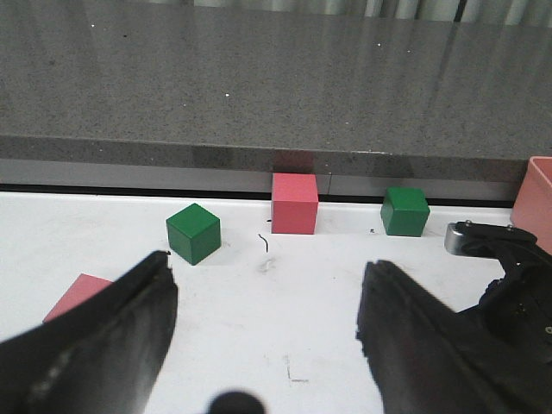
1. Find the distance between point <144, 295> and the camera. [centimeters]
9.0
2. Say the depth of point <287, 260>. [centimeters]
54.4
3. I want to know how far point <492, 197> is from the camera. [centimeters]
64.6
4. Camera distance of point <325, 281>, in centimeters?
52.1
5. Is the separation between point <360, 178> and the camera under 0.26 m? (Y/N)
N
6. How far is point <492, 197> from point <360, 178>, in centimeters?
20.8
